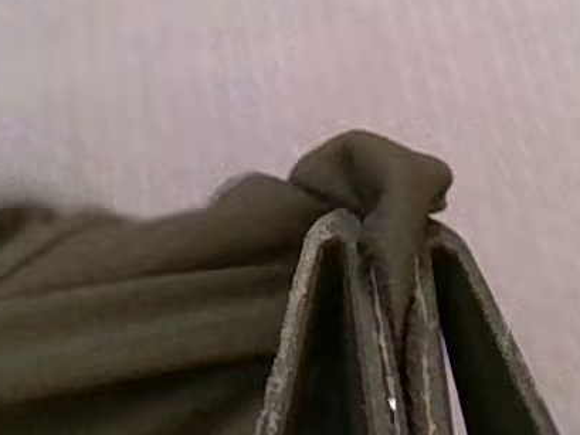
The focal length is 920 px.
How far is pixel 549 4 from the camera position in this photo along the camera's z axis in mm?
255

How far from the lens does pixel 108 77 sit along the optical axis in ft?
0.78

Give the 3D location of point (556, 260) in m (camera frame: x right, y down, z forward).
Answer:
(0.066, 0.011, 0.226)

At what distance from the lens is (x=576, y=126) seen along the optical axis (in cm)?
24.1

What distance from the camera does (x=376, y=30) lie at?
0.25 meters

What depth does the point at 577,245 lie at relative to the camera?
0.750ft

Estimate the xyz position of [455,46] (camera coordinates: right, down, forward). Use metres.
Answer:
(0.044, -0.046, 0.248)

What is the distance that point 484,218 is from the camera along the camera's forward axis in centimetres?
22.9

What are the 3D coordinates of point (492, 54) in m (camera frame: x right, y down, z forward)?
(0.054, -0.043, 0.248)

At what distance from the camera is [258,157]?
232mm

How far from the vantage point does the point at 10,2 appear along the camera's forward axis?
0.799 ft

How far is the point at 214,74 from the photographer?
9.46 inches
